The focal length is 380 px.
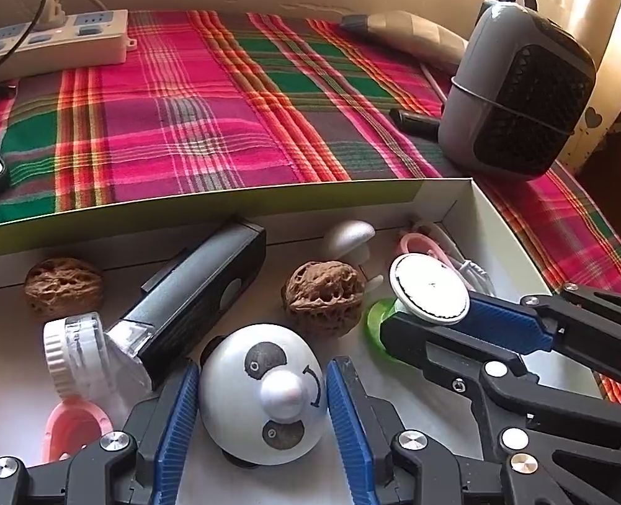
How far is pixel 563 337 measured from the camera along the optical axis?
0.128 metres

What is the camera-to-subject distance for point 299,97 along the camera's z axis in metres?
0.272

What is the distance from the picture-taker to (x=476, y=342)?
11.7 centimetres

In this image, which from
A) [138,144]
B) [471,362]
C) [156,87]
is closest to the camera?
[471,362]

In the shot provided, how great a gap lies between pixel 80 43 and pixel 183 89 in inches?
3.74

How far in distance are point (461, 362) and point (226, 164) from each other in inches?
5.91

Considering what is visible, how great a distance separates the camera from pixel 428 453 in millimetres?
74

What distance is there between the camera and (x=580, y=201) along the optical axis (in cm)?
33.8

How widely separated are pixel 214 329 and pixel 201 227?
3.9cm

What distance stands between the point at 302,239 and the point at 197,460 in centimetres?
10.4

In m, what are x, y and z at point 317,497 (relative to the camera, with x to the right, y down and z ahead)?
(0.005, 0.082, 0.110)

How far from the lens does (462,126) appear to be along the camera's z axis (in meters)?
0.243

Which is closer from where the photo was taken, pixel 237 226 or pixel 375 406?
pixel 375 406

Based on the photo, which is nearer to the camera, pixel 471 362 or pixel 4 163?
pixel 471 362

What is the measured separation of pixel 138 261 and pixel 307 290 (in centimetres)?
6.8

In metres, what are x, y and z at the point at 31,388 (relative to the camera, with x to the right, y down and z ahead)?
(-0.095, 0.046, 0.100)

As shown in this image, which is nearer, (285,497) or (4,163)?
(285,497)

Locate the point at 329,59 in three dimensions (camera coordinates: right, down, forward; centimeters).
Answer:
(2.3, -19.0, 34.3)

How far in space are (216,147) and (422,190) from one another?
0.375ft

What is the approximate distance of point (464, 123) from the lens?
24.0 centimetres

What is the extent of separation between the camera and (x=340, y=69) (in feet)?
1.092

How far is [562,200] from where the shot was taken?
1.039 feet

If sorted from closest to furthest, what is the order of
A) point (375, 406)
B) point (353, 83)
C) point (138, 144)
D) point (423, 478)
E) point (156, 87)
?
point (423, 478)
point (375, 406)
point (138, 144)
point (156, 87)
point (353, 83)
